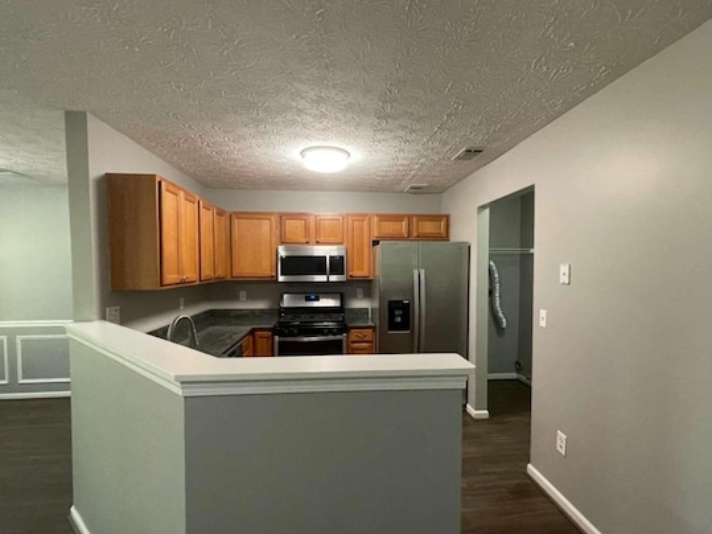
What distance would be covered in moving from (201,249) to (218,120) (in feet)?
4.20

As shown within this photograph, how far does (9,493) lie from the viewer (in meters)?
2.34

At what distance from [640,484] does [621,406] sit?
0.35m

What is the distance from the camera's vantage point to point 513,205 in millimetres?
4591

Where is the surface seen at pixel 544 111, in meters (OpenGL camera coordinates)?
(1.17, 0.95, -2.04)

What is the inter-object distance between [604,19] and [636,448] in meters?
1.89

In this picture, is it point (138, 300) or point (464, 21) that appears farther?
point (138, 300)

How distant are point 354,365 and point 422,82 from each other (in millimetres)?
1428

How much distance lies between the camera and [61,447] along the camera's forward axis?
297 cm

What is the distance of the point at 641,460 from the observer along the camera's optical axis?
1527 millimetres

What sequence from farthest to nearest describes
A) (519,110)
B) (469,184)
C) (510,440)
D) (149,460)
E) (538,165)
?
(469,184) → (510,440) → (538,165) → (519,110) → (149,460)

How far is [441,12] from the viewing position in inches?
48.7

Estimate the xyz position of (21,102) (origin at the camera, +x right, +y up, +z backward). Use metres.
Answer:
(-1.91, 0.94, -2.01)

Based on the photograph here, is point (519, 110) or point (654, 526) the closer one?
point (654, 526)

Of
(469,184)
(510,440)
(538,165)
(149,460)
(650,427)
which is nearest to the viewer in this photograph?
(149,460)

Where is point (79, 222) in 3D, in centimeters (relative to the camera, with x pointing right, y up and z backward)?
(-169, 27, -212)

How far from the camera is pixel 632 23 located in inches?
50.3

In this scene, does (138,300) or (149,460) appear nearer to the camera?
(149,460)

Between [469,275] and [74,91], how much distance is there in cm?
344

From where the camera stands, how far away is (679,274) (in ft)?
4.52

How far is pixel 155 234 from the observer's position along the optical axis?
2255mm

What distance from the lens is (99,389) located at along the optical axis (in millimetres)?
1633

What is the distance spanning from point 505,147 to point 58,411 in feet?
17.0
